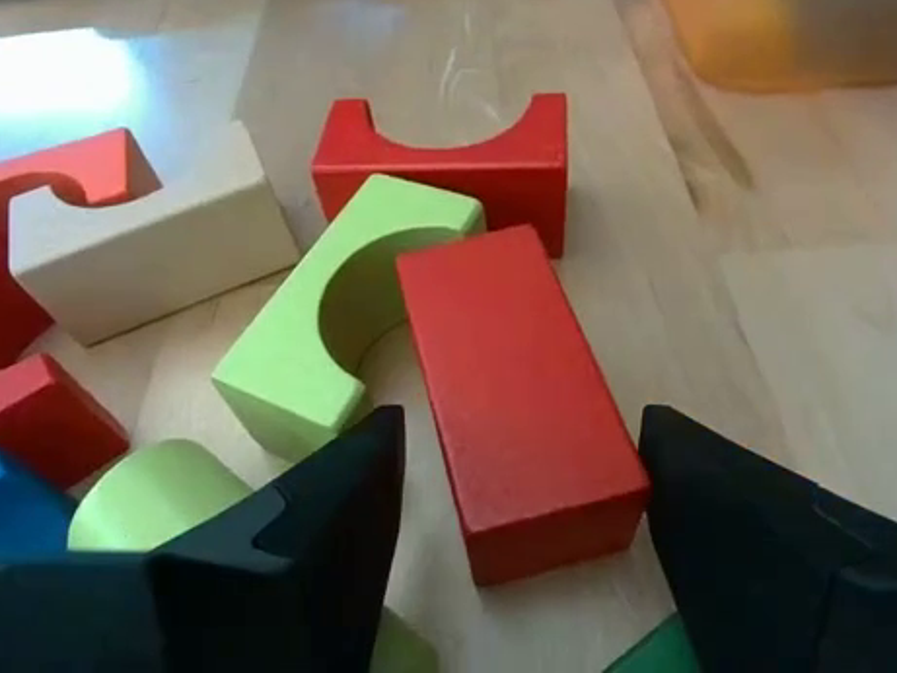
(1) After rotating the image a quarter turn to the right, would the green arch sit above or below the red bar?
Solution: Above
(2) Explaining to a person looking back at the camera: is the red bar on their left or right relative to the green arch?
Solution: Left
